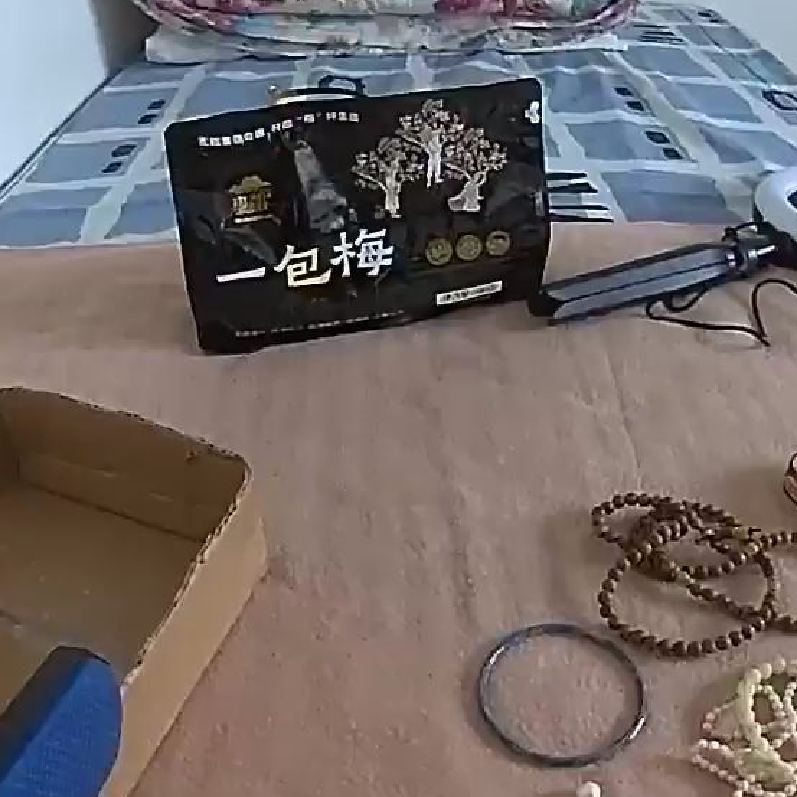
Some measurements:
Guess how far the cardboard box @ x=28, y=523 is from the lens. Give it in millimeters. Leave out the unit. 404
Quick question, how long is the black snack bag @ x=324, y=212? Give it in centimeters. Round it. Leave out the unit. 23
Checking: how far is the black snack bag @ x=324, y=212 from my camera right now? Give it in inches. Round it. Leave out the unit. 21
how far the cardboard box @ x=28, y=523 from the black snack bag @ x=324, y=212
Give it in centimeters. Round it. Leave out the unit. 25
